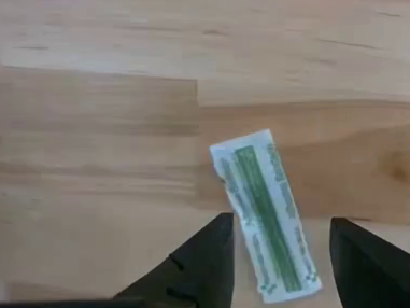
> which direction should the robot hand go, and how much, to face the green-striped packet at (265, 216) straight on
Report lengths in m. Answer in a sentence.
You'd go 0.006 m left and 0.001 m up.
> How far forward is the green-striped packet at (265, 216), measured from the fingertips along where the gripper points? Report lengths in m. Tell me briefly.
0.008 m in the pointing direction.
